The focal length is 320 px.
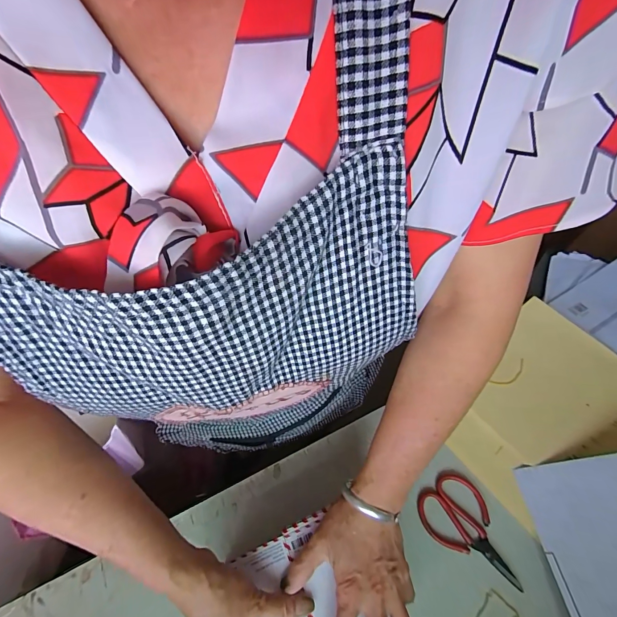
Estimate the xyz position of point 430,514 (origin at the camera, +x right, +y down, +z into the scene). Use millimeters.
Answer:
(150, 258, 399)

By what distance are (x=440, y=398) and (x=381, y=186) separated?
0.198 m

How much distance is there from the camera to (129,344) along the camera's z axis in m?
0.126

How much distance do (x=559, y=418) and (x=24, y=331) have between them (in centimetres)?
56.4

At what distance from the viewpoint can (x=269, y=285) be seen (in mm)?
125

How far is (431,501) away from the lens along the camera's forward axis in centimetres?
40.5

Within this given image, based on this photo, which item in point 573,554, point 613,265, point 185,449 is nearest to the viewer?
point 573,554

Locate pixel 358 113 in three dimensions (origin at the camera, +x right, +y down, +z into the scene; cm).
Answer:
(1.7, -6.8, 11.7)

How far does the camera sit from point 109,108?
4.24 inches

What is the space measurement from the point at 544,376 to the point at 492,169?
1.453ft

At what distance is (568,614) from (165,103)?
55.2cm

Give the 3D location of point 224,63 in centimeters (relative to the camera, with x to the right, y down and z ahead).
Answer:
(-2.9, -8.3, 11.1)

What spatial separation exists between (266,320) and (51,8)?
4.68 inches

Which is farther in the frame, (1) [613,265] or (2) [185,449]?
(2) [185,449]

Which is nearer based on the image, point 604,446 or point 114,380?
point 114,380

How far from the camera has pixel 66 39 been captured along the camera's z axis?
0.328 ft

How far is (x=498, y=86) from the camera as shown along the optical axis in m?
0.123

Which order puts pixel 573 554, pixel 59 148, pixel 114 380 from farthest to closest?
1. pixel 573 554
2. pixel 114 380
3. pixel 59 148

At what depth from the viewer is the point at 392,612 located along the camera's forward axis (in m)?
0.278

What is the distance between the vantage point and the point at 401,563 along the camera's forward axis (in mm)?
298

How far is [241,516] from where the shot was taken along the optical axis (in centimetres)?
40.0

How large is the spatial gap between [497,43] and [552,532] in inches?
18.95

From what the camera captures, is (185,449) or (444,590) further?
(185,449)
